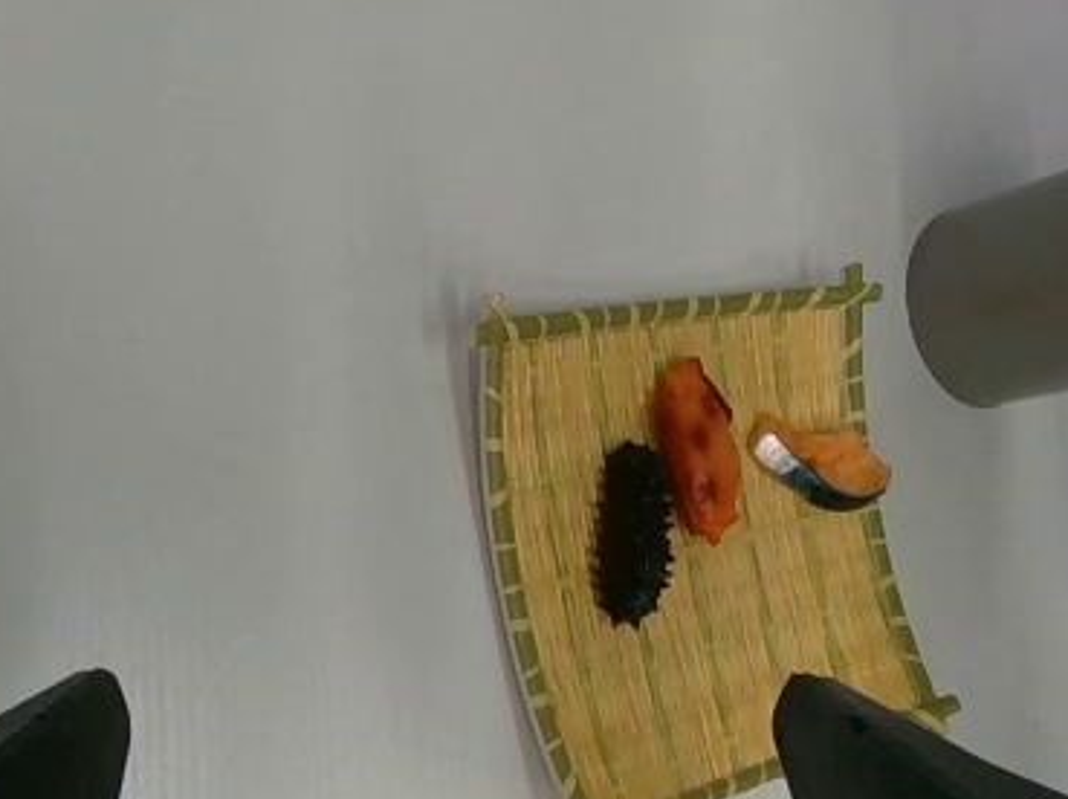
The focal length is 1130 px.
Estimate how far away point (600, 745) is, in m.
0.443
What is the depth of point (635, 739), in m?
0.455
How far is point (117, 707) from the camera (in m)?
0.148
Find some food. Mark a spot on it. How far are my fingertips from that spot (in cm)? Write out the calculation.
Where the fingertips would meet: at (458, 704), depth ≈ 14.9 cm
Food: at (690, 409), depth ≈ 46.2 cm
Ahead = object depth − fingertip depth = 46.2 − 14.9 = 31.3 cm
Right of the fingertips ≈ 9.1 cm
Down from the fingertips ≈ -8.0 cm
Distance = √(ahead² + right² + down²) = √(31.3² + 9.1² + (-8.0)²) = 33.6 cm
